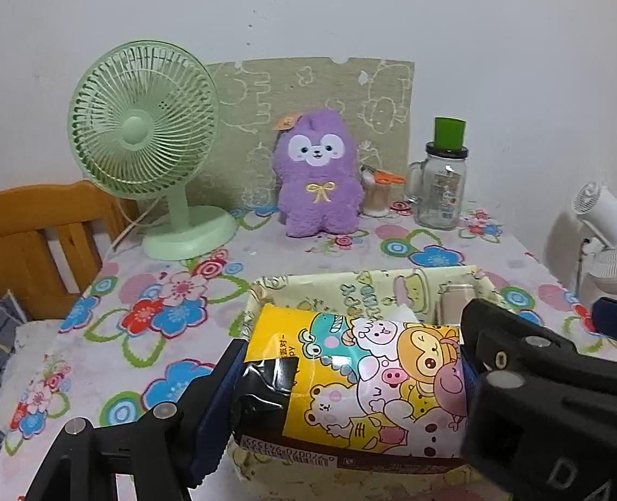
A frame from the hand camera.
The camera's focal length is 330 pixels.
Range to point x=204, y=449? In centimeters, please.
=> The estimated depth of point x=204, y=449 from the camera is 7.0 cm.
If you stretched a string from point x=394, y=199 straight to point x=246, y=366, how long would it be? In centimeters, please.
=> The vector from point x=394, y=199 to point x=246, y=366 has a length of 53.5 cm.
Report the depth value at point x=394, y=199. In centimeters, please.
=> Point x=394, y=199 is at a depth of 58.9 cm.
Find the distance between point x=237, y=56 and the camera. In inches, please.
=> In this image, the depth of point x=237, y=56 is roughly 20.0 in.
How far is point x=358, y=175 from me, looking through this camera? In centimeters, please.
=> Point x=358, y=175 sits 60.0 cm from the camera.
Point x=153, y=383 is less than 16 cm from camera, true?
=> Nope.
